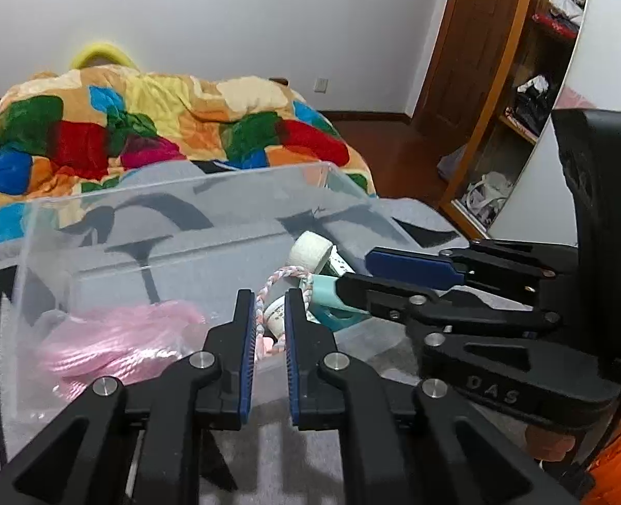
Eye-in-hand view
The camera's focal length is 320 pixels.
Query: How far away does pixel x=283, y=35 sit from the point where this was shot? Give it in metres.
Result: 1.46 m.
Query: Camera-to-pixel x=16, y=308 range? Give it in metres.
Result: 0.11 m.
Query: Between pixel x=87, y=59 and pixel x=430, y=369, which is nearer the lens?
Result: Pixel x=430, y=369.
